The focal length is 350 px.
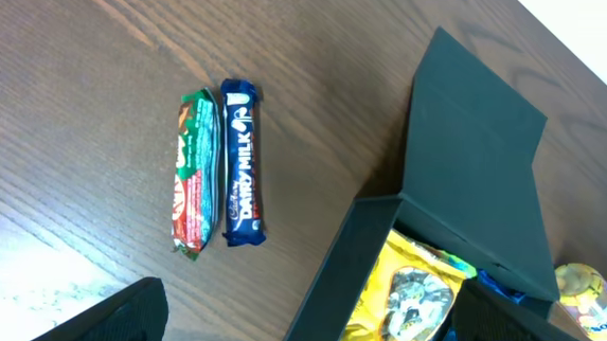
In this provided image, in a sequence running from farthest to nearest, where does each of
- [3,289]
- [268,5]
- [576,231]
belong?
[576,231] > [268,5] > [3,289]

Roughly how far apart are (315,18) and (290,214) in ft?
0.68

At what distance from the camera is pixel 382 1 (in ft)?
1.29

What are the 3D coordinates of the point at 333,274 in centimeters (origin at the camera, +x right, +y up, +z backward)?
(2.7, -9.3, -30.5)

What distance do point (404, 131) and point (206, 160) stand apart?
21.9cm

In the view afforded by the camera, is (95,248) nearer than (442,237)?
Yes

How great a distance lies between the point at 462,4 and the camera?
43.5cm

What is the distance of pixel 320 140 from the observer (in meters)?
0.35

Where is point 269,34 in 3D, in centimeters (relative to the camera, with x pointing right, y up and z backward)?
(-3.4, 13.5, -34.4)

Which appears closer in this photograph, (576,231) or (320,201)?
(320,201)

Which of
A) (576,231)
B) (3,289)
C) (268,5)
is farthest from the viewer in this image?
(576,231)

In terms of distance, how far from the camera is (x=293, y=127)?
0.34 metres

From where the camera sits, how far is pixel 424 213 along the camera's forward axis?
28.3 cm

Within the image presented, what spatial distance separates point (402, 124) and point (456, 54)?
125mm

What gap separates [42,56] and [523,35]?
0.55 meters

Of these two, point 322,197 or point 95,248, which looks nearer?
point 95,248

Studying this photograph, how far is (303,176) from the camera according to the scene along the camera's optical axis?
33.8 cm

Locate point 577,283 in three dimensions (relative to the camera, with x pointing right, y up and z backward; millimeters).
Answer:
(315, -129, -384)

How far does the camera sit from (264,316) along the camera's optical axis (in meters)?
0.31

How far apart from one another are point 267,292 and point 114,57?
24.6 centimetres

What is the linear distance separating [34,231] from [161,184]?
9.7 centimetres

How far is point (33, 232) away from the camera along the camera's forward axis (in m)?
0.26

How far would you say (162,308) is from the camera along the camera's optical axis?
0.10 meters
